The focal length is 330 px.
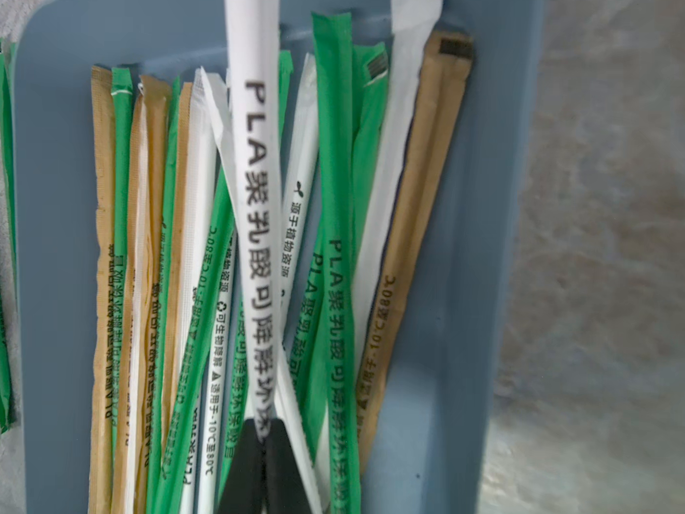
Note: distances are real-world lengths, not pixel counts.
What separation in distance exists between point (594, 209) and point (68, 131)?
0.208 meters

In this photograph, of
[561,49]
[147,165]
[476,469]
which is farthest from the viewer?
[147,165]

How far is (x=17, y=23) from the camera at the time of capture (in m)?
0.169

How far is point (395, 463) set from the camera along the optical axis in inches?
5.06

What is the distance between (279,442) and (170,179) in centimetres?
10.8

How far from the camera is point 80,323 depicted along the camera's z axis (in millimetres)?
152

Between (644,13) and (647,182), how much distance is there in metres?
0.041

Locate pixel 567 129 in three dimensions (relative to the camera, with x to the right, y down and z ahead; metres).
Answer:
(0.062, -0.034, 0.109)

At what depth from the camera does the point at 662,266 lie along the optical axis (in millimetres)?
107

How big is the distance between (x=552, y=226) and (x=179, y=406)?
14.9 cm

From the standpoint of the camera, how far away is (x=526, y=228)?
0.114 metres

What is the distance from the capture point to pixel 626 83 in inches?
4.15

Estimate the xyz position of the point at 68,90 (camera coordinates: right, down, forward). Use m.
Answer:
(-0.131, -0.075, 0.133)

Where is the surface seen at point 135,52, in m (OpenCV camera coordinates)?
(-0.094, -0.087, 0.133)

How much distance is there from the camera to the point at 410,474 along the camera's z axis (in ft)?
0.419

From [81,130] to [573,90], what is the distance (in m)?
0.197

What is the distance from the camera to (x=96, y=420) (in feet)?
0.516

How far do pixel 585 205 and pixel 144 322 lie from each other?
0.167 meters

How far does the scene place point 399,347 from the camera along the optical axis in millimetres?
124

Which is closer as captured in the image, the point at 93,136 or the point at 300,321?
the point at 300,321

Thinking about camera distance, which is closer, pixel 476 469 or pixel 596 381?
pixel 476 469

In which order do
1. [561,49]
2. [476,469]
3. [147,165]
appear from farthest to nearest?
[147,165]
[561,49]
[476,469]

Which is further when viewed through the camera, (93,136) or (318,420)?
(93,136)
